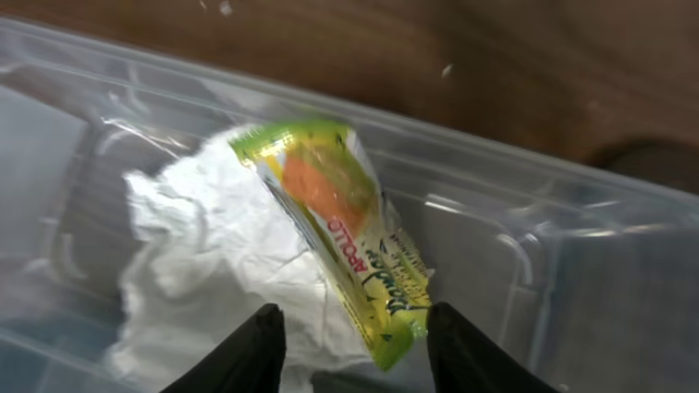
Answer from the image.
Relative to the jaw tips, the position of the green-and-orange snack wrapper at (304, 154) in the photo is higher.
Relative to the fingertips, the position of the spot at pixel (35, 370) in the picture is lower.
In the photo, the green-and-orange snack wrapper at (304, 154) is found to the left of the gripper.
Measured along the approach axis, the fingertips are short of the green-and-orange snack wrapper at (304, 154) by 77 millimeters.
